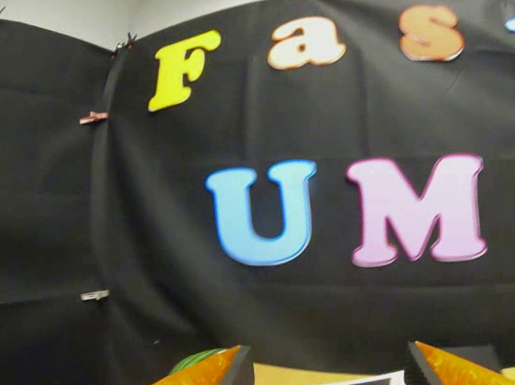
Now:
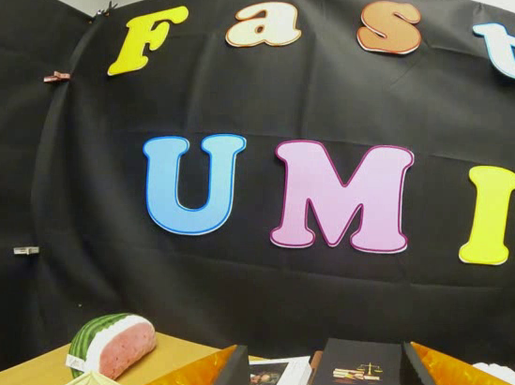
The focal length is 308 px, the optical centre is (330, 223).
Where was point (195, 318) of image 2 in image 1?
[286, 345]
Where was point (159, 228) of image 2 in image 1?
[235, 261]
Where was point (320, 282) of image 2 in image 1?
[405, 295]
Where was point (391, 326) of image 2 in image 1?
[478, 329]
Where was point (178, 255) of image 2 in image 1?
[260, 285]
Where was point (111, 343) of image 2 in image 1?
hidden
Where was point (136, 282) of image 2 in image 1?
[218, 315]
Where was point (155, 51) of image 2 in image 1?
[195, 82]
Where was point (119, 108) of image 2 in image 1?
[170, 144]
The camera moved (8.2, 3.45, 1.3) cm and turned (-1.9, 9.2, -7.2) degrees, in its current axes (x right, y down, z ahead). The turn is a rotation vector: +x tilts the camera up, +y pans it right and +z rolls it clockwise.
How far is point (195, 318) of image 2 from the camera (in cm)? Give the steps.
In image 1: (286, 345)
Lens distortion: too large to triangulate
Estimated depth ≈ 83.6 cm
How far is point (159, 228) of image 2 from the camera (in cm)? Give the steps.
In image 1: (235, 261)
Lens distortion: too large to triangulate
Estimated depth ≈ 83.4 cm
